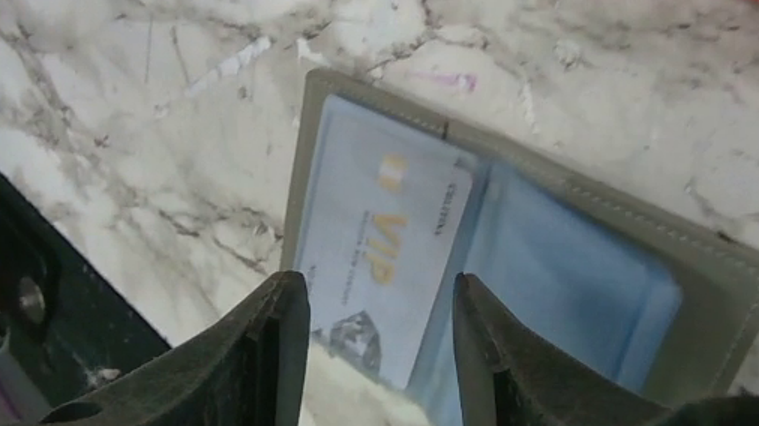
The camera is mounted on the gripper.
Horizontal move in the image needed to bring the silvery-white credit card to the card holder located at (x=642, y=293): right.
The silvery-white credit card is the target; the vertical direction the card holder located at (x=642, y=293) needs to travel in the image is up.
